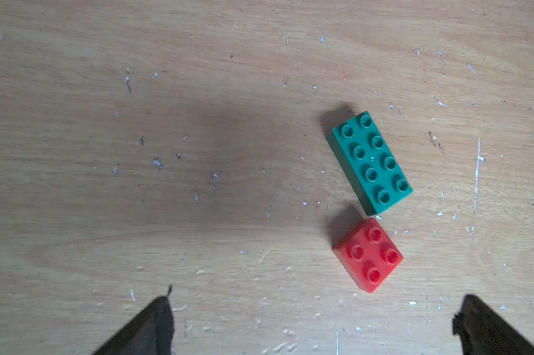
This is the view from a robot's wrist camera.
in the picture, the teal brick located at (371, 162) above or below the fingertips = Above
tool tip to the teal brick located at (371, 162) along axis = 4.6 in
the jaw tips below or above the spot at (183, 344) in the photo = Above
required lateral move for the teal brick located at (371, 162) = Right
